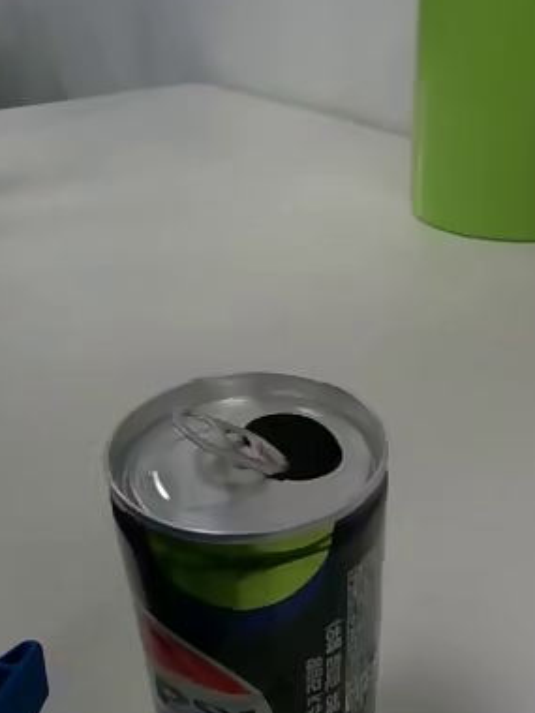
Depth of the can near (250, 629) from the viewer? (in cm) 12.2 cm
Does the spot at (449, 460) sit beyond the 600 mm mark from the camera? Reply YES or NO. NO
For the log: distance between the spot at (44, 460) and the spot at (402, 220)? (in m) 0.352 m
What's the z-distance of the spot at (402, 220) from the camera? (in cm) 56.5 cm
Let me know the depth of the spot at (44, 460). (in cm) 31.0 cm
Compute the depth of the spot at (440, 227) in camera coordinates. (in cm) 54.1 cm
